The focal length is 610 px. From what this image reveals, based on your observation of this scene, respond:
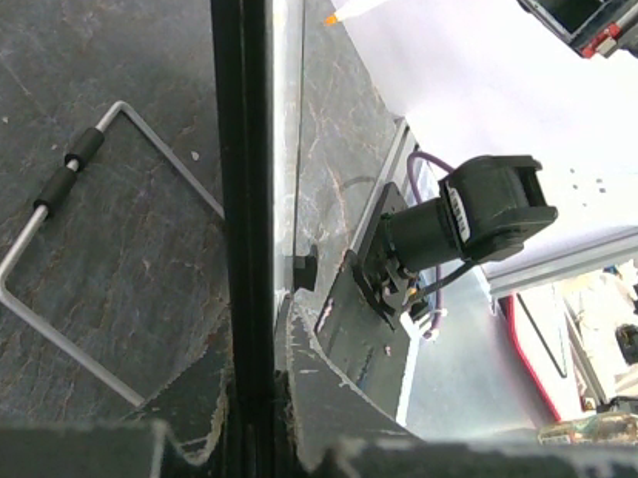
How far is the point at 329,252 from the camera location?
0.50m

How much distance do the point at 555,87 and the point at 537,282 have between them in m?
0.29

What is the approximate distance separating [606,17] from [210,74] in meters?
0.25

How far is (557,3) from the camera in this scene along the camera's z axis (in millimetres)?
324

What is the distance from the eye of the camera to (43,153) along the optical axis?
269 millimetres

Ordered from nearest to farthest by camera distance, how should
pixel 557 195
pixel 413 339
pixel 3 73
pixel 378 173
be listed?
1. pixel 3 73
2. pixel 557 195
3. pixel 413 339
4. pixel 378 173

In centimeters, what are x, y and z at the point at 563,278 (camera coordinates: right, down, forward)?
(35.4, 5.7, 91.0)

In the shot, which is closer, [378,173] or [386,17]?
[378,173]

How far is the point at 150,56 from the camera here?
0.37 metres

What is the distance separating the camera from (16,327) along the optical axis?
0.23 metres

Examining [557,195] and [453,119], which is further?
[453,119]

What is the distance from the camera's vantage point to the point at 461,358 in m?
0.70

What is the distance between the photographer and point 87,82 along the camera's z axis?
31.1cm

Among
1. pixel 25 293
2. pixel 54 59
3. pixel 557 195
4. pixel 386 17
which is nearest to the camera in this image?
pixel 25 293

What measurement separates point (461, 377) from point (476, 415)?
0.05m

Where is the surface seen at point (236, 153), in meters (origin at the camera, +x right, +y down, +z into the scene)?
(-0.010, -0.010, 0.071)

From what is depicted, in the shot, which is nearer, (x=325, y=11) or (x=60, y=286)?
(x=60, y=286)

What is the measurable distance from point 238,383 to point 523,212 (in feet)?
1.51

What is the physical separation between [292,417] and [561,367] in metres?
1.11

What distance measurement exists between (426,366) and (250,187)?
1.820 ft

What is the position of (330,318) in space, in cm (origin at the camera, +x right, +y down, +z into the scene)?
(0.8, 6.1, 46.4)

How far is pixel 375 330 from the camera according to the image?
0.52 meters

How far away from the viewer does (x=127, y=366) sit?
27.1 cm
